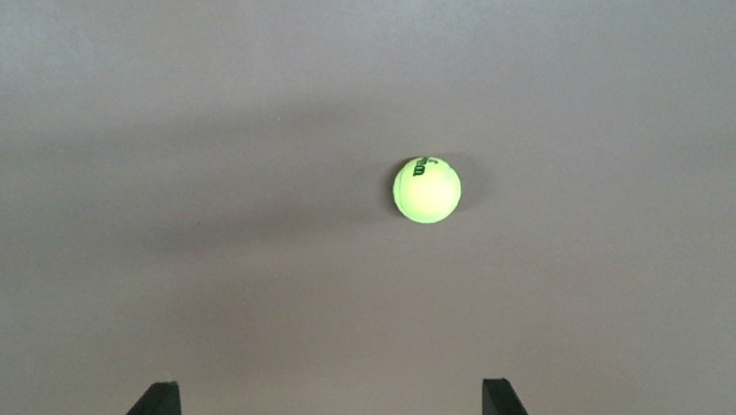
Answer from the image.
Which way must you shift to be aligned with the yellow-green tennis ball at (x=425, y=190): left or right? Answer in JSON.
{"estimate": "right"}

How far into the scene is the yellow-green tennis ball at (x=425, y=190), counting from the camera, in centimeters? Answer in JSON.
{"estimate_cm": 50.4}

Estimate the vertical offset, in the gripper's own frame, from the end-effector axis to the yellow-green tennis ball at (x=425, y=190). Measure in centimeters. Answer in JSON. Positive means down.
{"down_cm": -3.2}

